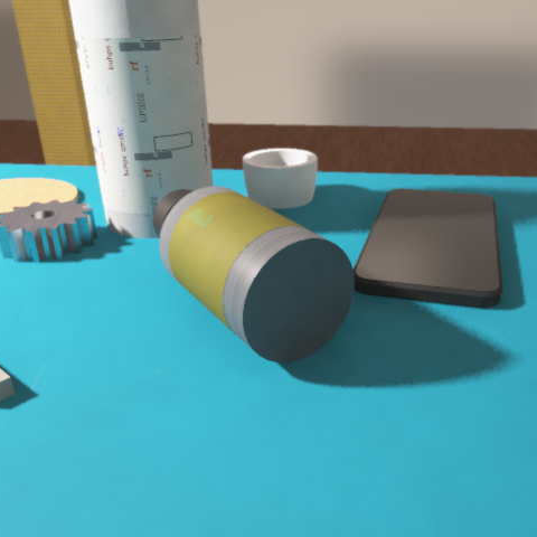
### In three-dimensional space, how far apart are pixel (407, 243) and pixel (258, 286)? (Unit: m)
0.129

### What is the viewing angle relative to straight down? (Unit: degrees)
65

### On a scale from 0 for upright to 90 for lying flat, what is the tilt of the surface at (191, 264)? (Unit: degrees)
13

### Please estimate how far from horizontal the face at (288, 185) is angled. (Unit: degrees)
86

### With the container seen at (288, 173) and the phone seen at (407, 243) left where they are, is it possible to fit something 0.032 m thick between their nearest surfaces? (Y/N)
Y

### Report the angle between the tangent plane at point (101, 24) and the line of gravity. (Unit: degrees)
0

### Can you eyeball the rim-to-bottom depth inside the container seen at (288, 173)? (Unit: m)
0.026

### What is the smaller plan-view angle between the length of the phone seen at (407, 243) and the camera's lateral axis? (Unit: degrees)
72

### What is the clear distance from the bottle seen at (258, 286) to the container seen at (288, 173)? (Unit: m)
0.077

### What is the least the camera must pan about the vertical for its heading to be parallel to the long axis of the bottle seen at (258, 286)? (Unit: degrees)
30

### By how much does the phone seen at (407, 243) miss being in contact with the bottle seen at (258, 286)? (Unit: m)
0.029

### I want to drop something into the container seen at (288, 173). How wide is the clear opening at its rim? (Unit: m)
0.040

